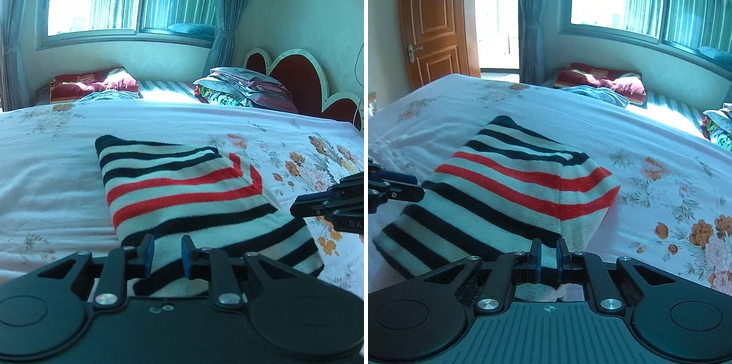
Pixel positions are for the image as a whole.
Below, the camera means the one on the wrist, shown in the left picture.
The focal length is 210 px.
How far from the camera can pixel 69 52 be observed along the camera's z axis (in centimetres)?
130.5

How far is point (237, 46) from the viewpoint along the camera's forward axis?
176.3 cm

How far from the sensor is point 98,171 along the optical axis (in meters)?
0.301

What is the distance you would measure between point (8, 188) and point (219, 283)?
312 mm

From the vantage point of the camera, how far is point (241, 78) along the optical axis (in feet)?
3.995

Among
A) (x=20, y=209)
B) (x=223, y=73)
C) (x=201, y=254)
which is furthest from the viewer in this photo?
(x=223, y=73)

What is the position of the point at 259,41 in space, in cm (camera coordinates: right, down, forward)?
(83.0, -146.3, 170.9)

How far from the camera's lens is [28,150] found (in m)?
0.298

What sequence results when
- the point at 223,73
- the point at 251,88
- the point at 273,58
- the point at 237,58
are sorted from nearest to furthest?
the point at 251,88 < the point at 223,73 < the point at 273,58 < the point at 237,58

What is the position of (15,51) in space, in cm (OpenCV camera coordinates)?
(-125.9, -103.9, 97.6)

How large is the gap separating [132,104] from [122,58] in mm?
1410

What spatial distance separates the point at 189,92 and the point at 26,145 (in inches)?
58.37

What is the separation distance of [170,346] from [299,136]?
69.9 centimetres

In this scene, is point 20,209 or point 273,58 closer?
point 20,209

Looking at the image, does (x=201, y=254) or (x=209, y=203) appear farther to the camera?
(x=209, y=203)

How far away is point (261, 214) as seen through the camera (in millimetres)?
245

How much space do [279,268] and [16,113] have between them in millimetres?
601

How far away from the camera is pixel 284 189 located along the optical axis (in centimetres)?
36.5

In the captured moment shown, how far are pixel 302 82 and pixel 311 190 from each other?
1.456 meters

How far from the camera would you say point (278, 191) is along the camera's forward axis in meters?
0.358

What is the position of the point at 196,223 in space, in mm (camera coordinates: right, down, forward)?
(15, 42, 208)

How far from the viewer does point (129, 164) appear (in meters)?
0.269

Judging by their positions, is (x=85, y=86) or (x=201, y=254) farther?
(x=85, y=86)
